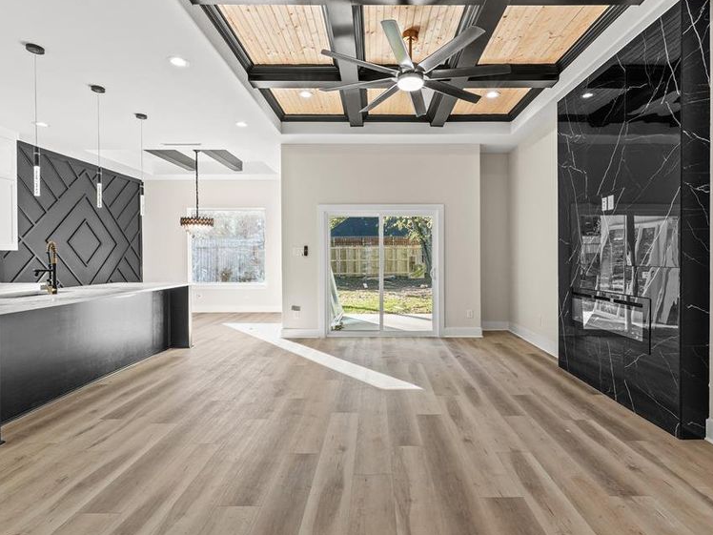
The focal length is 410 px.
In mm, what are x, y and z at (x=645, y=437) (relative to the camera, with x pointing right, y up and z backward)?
(1960, -1147, -2686)

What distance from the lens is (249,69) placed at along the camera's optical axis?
14.2ft

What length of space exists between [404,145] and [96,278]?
20.1 ft

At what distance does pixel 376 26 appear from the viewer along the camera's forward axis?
357 cm

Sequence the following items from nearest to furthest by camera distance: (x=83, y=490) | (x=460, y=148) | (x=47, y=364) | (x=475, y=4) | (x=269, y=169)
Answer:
(x=83, y=490)
(x=475, y=4)
(x=47, y=364)
(x=460, y=148)
(x=269, y=169)

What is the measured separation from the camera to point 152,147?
21.6 feet

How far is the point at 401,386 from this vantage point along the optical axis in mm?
3892

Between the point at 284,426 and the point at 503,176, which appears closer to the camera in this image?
the point at 284,426

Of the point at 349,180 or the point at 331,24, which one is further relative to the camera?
the point at 349,180

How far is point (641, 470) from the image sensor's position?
7.41 feet

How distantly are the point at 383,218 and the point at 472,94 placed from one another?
8.71 ft

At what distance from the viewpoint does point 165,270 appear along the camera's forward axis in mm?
9424

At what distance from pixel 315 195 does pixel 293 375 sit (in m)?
2.96

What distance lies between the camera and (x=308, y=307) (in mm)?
6340

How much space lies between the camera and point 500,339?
5.99 metres

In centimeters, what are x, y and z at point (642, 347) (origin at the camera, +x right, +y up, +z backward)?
(222, -62, -306)

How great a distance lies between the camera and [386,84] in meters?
3.81

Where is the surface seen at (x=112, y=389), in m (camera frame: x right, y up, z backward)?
(-2.26, -1.14, -4.03)

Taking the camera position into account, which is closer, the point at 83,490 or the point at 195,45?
the point at 83,490

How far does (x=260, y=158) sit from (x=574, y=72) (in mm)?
5072

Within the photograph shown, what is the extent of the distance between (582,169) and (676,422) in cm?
241

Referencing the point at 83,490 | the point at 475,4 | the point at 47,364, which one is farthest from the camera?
the point at 47,364

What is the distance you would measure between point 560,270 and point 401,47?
9.91ft
